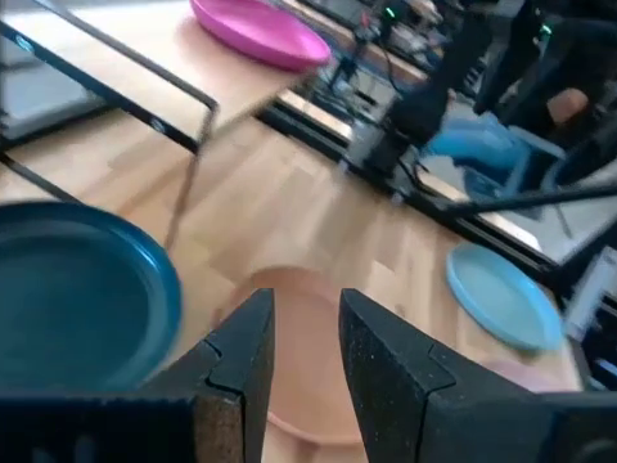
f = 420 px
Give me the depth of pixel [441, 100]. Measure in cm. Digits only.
64.2

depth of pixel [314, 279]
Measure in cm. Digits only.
47.7

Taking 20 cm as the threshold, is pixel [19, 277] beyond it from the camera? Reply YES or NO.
YES

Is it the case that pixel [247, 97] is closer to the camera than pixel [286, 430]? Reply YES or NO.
NO

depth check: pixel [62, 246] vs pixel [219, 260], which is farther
pixel [219, 260]

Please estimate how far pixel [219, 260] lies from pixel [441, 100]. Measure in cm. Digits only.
42.2

